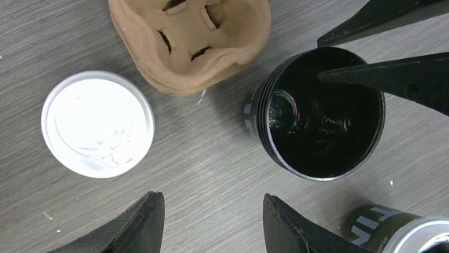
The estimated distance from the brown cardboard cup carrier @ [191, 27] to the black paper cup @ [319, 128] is 135 mm.
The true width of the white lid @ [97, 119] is 88 mm.
